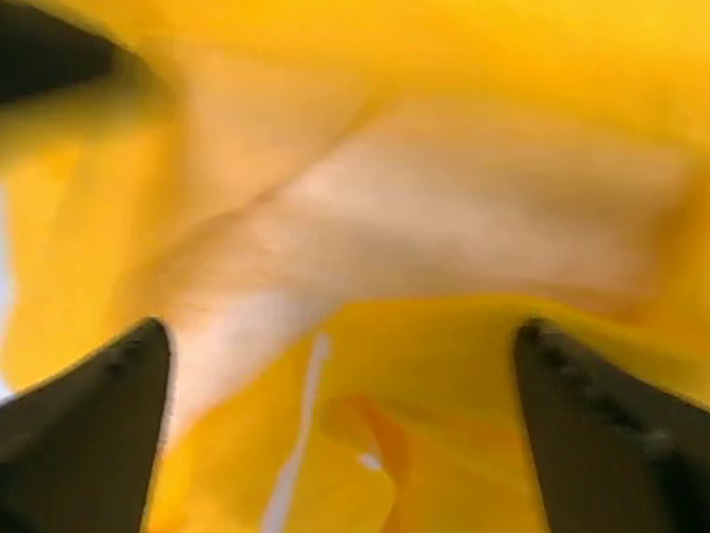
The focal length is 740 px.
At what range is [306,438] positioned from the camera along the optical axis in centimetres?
22.5

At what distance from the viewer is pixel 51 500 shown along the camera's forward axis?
0.089m

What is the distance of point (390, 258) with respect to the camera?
20.9 centimetres

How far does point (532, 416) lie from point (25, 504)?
88 mm

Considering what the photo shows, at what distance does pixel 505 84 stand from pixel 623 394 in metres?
0.108

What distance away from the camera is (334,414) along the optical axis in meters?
0.221

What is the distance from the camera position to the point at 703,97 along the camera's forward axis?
0.575ft

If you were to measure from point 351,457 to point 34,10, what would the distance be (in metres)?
0.151

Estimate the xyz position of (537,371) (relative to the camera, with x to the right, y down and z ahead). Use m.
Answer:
(0.032, 0.018, 0.132)

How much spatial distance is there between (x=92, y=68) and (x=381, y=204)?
0.288 ft

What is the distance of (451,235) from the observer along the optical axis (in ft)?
0.666

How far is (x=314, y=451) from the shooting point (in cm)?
22.5

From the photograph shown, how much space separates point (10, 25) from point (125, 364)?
65 mm

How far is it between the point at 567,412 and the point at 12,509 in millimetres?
78

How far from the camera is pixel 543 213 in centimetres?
19.6

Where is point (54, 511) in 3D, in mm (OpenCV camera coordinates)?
(-36, 30, 91)

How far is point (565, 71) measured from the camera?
183 millimetres

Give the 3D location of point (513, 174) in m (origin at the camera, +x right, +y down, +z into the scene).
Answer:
(0.042, -0.025, 0.195)
